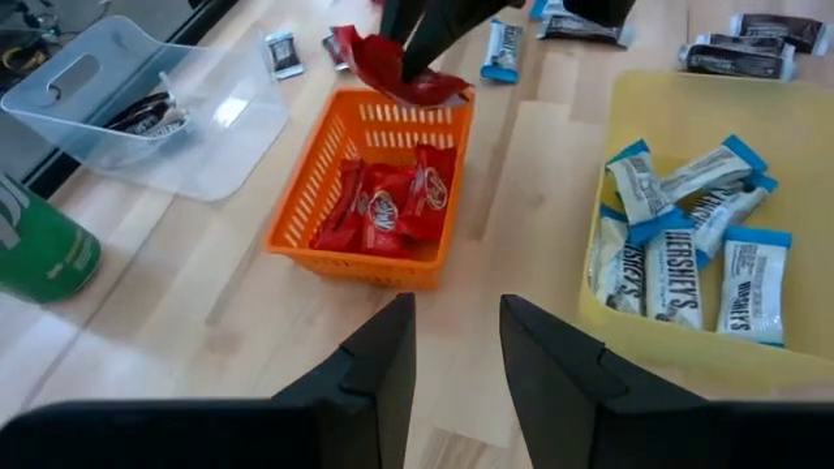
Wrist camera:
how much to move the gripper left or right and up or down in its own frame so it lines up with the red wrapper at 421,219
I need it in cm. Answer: Go 1.0 centimetres to the left and 3.3 centimetres down.
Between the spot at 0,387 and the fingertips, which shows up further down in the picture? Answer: The spot at 0,387 is further down in the picture.
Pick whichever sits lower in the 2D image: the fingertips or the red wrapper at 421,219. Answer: The fingertips are lower in the 2D image.
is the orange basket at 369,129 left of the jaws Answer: Yes.
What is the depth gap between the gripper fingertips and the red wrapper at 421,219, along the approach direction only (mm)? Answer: 188 millimetres in the pointing direction.
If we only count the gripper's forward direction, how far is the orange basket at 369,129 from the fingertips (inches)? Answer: 10.4 inches from the fingertips.
